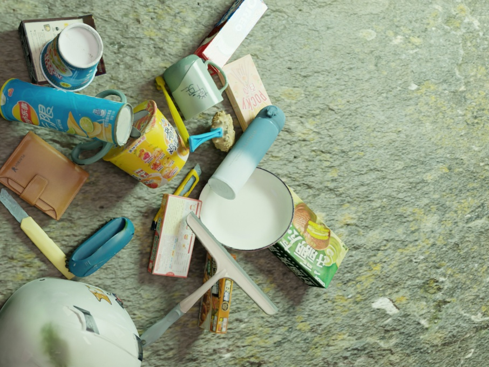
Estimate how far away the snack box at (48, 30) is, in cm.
87.8
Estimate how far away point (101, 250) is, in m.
0.855
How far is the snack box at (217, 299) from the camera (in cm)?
98.3
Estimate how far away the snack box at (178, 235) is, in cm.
96.3
